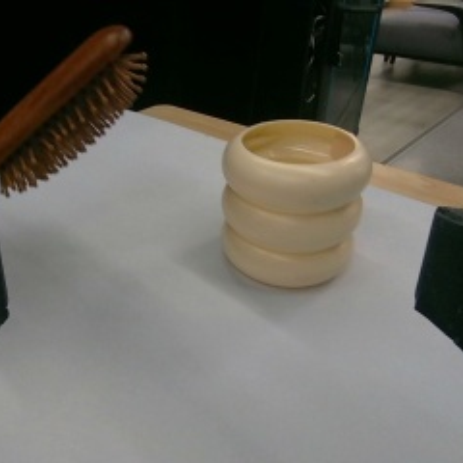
Would pushing the hairbrush toward the ribbed cup send it rightward in this image?
yes
With the camera looking straight north, which compass direction, east or west, leads from the hairbrush toward the ribbed cup?
east
With pixel rows counted downward from the top edge, which has the smaller row number, the ribbed cup or the hairbrush?
the hairbrush
